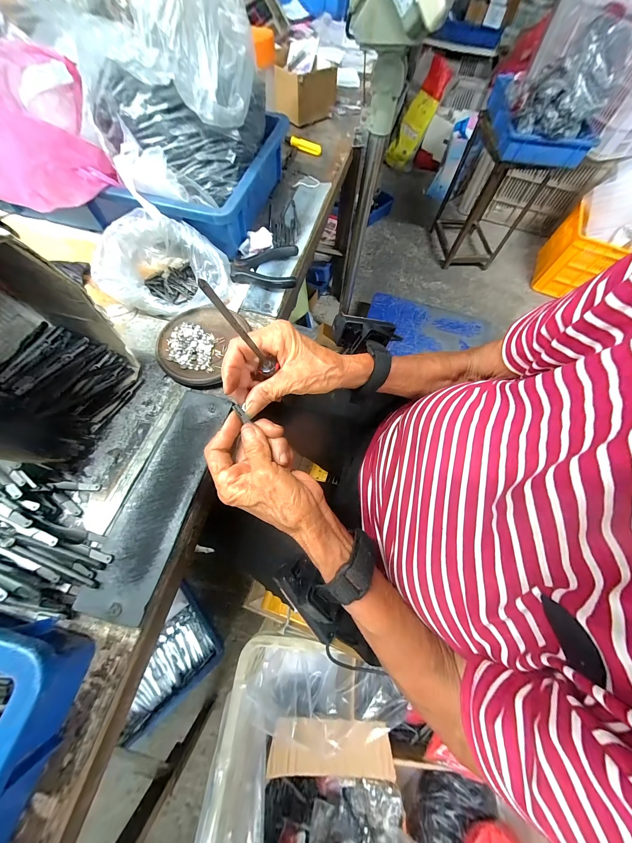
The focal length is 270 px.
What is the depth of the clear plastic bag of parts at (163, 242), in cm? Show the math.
Edge pixels: (91, 264), (229, 264)
Physical size ≈ 17.7 cm
Size in pixels = 229 - 91 = 138 px
Depth = focal length * physical size / size in pixels = 270 * 17.7 / 138 = 34.6 cm
